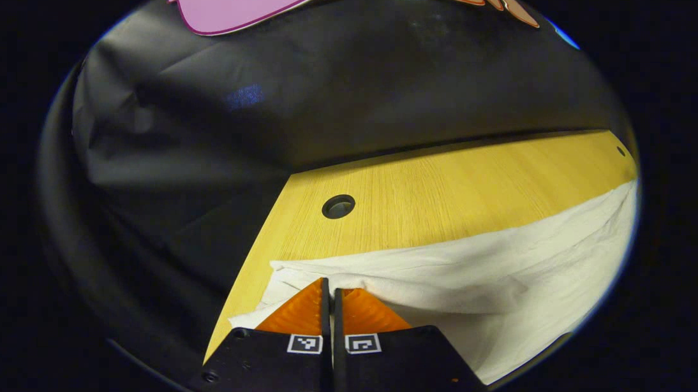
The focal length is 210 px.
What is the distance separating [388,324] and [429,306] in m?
0.08

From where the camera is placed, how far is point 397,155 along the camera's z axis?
0.38 meters

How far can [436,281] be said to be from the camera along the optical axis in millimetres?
164

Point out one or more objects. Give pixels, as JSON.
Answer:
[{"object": "wooden bench", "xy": [436, 183]}]

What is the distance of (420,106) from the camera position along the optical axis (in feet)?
0.94

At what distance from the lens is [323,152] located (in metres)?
0.38

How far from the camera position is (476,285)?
14.5cm

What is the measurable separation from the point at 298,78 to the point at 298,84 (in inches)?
0.44

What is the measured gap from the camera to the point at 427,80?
0.802 feet

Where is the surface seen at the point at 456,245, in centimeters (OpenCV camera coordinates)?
(11.4, 5.9, 18.8)

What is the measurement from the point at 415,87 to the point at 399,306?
0.32 m

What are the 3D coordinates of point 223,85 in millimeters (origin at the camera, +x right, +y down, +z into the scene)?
(-202, -209, 241)

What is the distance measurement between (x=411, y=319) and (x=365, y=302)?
7.0 centimetres

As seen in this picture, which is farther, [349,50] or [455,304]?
[349,50]

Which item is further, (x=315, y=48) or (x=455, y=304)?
(x=315, y=48)

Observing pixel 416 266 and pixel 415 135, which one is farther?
pixel 415 135

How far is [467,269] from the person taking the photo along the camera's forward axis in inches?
6.33

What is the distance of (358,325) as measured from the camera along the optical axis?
0.09 meters
